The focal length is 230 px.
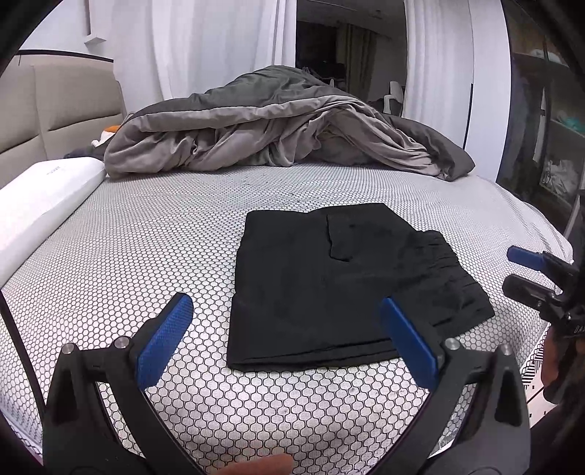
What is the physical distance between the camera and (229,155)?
2.280 ft

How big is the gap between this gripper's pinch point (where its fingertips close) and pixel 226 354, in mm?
147

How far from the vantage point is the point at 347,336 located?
236 mm

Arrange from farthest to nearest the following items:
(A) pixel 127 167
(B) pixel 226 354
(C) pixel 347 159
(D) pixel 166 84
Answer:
(D) pixel 166 84, (C) pixel 347 159, (A) pixel 127 167, (B) pixel 226 354

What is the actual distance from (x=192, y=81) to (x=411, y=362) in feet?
6.659

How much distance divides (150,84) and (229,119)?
1.406 meters

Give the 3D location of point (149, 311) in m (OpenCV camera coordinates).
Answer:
(-0.185, 0.110, 0.248)

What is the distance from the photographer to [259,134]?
70.2cm

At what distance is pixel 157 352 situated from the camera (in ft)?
0.215

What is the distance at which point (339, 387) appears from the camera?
0.187 metres

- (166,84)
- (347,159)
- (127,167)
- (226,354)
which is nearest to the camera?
(226,354)

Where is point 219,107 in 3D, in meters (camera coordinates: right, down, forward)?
(-0.212, -0.389, 0.614)

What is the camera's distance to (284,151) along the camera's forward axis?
0.786 metres

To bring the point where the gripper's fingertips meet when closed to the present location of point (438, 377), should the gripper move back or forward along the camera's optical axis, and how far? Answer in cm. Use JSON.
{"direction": "back", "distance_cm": 7.8}

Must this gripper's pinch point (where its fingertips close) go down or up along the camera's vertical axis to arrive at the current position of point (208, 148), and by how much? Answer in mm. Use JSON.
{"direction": "up", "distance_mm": 301}

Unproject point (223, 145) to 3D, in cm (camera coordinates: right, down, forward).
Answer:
(-20.6, -27.4, 67.5)

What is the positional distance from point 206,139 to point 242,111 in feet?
0.486

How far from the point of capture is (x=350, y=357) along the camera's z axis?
0.710 feet

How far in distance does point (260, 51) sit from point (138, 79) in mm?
1026

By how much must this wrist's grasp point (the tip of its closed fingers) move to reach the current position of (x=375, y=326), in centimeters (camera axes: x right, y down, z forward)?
(11.0, 8.3, 11.5)

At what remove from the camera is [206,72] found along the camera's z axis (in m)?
1.410

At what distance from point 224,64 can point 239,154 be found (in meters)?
1.342

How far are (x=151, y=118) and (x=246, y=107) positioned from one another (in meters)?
0.310

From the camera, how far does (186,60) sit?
128.1cm

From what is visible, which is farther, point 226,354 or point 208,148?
point 208,148

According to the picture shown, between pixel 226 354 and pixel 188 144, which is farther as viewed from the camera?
pixel 188 144

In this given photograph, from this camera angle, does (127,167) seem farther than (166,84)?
No
